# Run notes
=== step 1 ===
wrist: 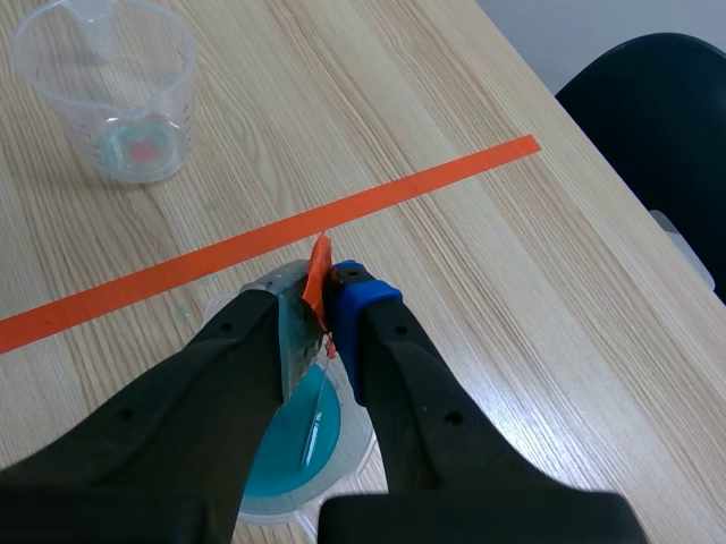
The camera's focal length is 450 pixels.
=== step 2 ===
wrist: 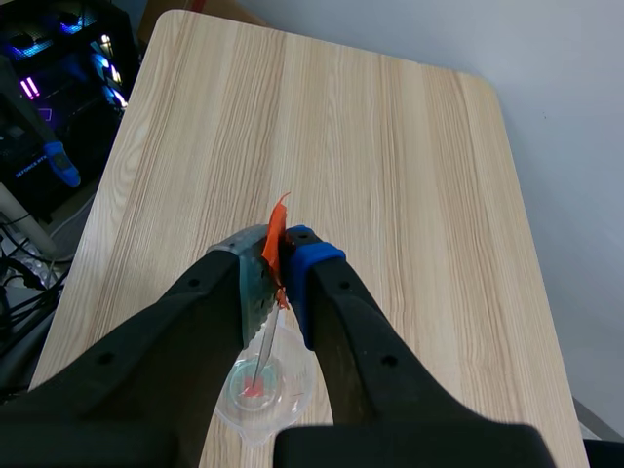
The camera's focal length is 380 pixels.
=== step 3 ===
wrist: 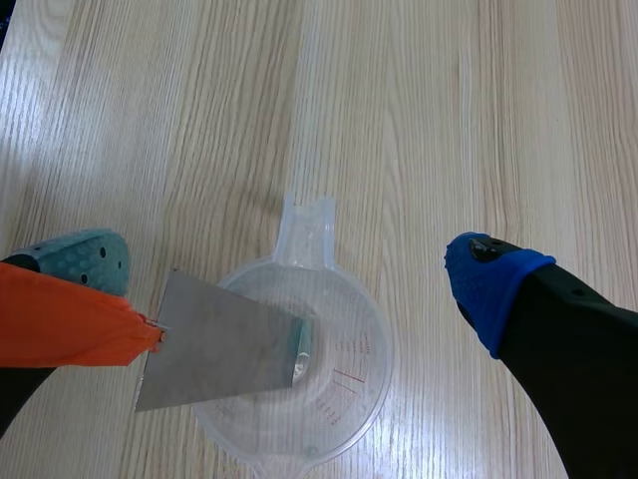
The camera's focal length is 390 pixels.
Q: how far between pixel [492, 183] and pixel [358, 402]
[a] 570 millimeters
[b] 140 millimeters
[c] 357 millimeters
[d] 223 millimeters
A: d
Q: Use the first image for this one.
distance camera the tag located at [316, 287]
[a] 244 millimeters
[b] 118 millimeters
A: b
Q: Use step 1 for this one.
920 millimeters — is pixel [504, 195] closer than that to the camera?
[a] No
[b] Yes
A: b
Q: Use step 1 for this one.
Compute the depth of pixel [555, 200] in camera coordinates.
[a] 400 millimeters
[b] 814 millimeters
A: a
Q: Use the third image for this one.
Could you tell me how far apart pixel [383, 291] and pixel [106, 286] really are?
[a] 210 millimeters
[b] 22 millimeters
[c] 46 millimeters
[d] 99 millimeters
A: a
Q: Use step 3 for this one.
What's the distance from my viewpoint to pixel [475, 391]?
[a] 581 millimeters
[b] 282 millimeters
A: b
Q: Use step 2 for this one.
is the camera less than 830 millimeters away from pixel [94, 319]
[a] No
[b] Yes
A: b
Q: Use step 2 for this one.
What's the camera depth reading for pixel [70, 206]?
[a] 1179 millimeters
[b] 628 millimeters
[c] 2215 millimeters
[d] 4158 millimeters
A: a
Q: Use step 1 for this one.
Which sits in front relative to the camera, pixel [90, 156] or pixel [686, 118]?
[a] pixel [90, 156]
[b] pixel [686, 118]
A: a
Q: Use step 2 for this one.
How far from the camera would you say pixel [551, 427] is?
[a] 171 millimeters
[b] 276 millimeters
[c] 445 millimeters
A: c
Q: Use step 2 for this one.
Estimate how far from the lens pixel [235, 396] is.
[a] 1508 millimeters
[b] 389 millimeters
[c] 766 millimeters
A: b
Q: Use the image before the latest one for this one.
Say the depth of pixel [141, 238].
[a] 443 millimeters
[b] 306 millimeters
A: a
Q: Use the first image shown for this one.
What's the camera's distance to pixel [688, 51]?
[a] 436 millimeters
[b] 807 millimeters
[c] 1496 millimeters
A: a
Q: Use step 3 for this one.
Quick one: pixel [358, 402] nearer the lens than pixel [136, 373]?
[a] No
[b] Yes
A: b
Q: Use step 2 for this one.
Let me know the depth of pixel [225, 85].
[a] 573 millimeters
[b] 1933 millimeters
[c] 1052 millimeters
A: a
